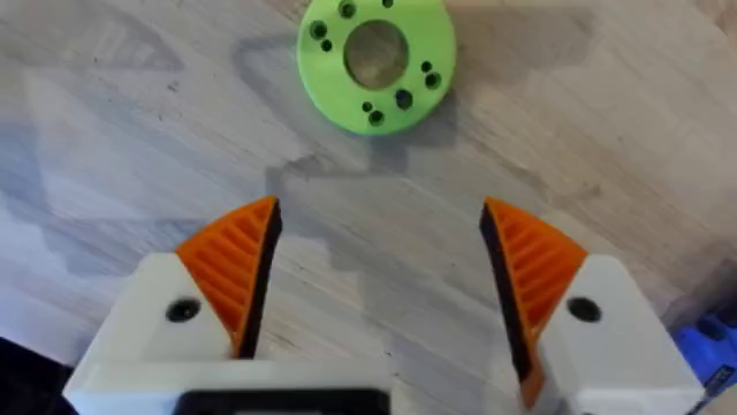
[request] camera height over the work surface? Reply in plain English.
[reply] The camera is at 26.7 cm.
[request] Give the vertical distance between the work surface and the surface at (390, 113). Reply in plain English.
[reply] It's 1.9 cm up.
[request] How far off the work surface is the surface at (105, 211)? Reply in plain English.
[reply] Its height is 0.0 cm.
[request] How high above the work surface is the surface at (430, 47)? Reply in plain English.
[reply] It's 1.8 cm up.
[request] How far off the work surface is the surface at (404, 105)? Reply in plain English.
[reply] Its height is 1.6 cm.
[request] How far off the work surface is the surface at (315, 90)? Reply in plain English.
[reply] Its height is 1.9 cm.
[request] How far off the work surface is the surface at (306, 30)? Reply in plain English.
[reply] Its height is 2.0 cm.
